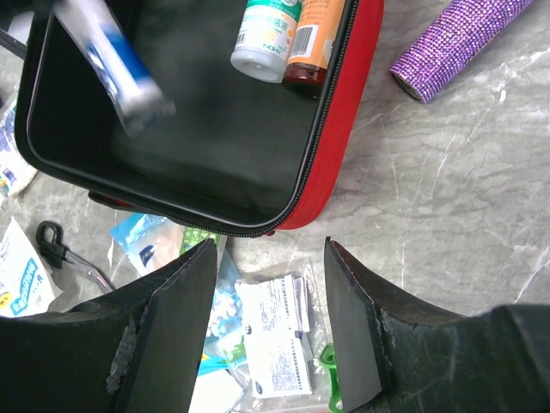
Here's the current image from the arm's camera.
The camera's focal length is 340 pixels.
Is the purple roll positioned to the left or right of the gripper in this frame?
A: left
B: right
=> B
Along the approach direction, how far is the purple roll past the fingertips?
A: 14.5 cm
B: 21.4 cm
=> A
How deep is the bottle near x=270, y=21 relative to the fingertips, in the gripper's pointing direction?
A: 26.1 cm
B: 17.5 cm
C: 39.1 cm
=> B
